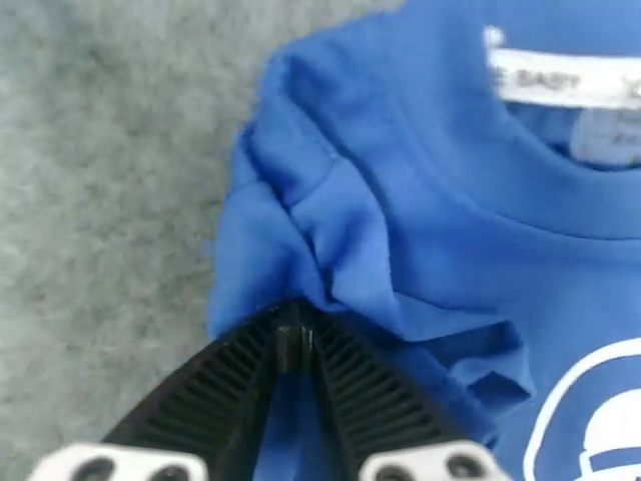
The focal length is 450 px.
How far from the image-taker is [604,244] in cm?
12.4

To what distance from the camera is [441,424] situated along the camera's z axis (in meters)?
0.085

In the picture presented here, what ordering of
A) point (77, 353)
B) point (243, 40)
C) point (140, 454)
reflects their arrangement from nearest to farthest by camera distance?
point (140, 454) < point (243, 40) < point (77, 353)

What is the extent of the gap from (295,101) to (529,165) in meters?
0.061

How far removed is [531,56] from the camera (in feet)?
0.356

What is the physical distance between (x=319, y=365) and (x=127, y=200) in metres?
0.065

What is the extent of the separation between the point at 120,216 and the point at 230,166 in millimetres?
32

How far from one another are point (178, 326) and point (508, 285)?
0.309 ft

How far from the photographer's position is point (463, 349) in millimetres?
130

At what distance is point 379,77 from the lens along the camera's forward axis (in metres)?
0.109

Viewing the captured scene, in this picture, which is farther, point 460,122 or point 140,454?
point 460,122

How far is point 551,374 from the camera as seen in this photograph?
13.8cm

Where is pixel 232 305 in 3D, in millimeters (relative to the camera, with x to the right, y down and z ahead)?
(-26, 17, 118)

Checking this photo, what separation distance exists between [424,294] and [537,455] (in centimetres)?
6.9

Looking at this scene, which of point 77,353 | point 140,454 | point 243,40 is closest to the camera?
point 140,454

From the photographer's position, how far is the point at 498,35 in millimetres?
107

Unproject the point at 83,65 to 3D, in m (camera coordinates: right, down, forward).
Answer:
(-0.058, -0.041, 0.107)

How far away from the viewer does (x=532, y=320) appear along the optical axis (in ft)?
0.432

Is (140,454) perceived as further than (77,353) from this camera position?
No

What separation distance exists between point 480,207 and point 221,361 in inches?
2.95

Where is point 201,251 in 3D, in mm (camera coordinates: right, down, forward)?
(-35, 3, 122)

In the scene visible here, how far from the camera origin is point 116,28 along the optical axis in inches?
4.13
